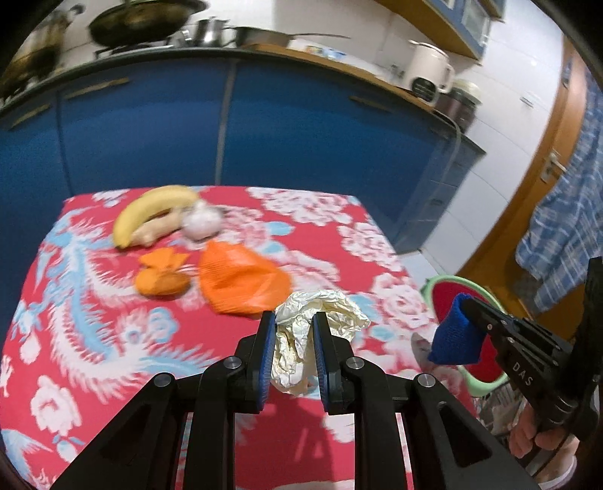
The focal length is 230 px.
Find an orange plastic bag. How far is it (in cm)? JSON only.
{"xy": [239, 281], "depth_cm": 21.9}
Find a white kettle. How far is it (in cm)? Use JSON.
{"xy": [428, 77], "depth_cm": 57.7}
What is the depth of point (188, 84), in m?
0.32
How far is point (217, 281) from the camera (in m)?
0.22
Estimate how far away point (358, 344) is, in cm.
22.6
